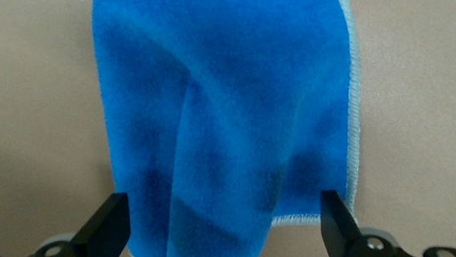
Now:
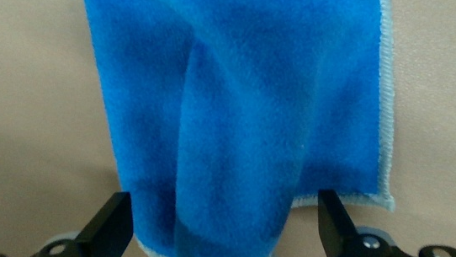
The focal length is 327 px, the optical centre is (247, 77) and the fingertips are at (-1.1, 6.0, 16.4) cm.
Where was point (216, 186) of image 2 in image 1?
[206, 209]
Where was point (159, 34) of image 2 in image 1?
[159, 72]
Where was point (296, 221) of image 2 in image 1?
[274, 239]
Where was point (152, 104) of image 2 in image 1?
[150, 133]
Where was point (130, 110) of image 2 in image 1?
[130, 139]
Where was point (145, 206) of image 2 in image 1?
[140, 225]
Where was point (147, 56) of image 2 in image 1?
[148, 90]
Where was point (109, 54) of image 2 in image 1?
[114, 89]
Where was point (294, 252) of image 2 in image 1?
out of view
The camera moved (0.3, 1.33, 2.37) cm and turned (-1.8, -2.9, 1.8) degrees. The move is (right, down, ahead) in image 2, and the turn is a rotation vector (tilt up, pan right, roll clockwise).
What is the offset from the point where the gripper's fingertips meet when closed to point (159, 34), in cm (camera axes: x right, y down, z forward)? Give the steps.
In image 1: (159, 72)
Lens distortion: small
With the camera's turn undone = (159, 72) rotated by (1.8, 2.9, -1.8) degrees = (176, 64)
Disparity in y = 64 - 34 = 30 px
Pixels from centre = 64 - 77 = -13 px
Depth = (focal length · move down - pixels from centre · move ahead) / disparity = (327 · 1.33 - (-13) · 2.37) / 30 = (434.91 - (-30.81)) / 30 = 465.72 / 30 = 15.5 cm
Right of the camera = (x - centre x) · depth / focal length = (159 - 247) · 15.5 / 327 = -4.2 cm
Down from the camera = (y - centre y) · depth / focal length = (34 - 77) · 15.5 / 327 = -2.0 cm
Offset = (right, down, depth) - fingertips = (-4.2, -2.0, 15.5) - (-1.1, 6.0, 16.4) = (-3.1, -8.0, -0.9) cm
Would closing now pinch that exact spot? no
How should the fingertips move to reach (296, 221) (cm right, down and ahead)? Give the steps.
In image 1: (274, 239)
Lens distortion: small
With the camera's turn undone = (274, 239) rotated by (1.8, 2.9, -1.8) degrees = (295, 226)
Disparity in y = 226 - 221 = 5 px, too small to triangulate
Depth ≈ 16.6 cm
Right of the camera = (x - centre x) · depth / focal length = (296 - 247) · 16.6 / 327 = 2.5 cm
Down from the camera = (y - centre y) · depth / focal length = (221 - 77) · 16.6 / 327 = 7.3 cm
Offset = (right, down, depth) - fingertips = (2.5, 7.3, 16.6) - (-1.1, 6.0, 16.4) = (3.6, 1.3, 0.2) cm
Would closing now pinch that exact spot? maybe
